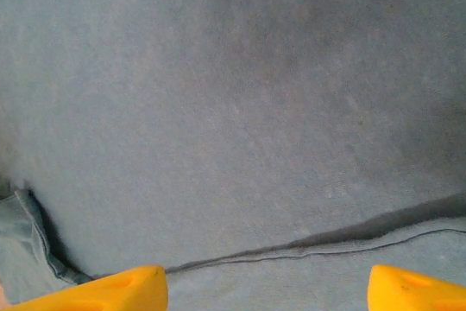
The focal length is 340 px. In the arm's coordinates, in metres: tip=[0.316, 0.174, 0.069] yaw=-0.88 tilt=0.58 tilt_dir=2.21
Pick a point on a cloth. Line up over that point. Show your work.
Cloth: pixel (196, 104)
Where the gripper would land: (338, 197)
Error right in the image ≈ -0.070 m
Error up in the image ≈ 0.027 m
Image right, in the arm's axes = (cos(yaw), sin(yaw)) = (cos(-0.88), sin(-0.88)) = (0.637, -0.771)
Image up, in the arm's axes = (-sin(yaw), cos(yaw)) = (0.771, 0.637)
Move = error right × image right + error up × image up = -0.070 × (0.637, -0.771) + 0.027 × (0.771, 0.637) = (-0.024, 0.071) m
Goal = tip + move = (0.316, 0.174) + (-0.024, 0.071) = (0.292, 0.245) m
Distance to move = √((-0.024)² + 0.071²) = 0.075 m
Already lined up (within 0.02 m)? 0.075 ≥ 0.02, so no
